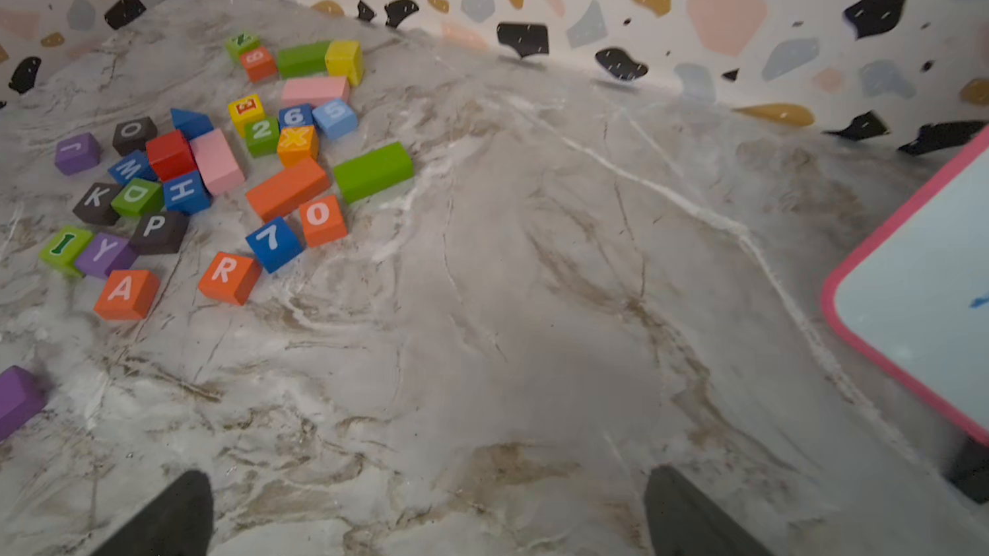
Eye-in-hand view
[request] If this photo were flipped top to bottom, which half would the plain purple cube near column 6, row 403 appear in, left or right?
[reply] left
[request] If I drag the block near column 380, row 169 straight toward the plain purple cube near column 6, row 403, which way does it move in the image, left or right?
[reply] left
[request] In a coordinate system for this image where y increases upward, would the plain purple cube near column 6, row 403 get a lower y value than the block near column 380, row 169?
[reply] yes
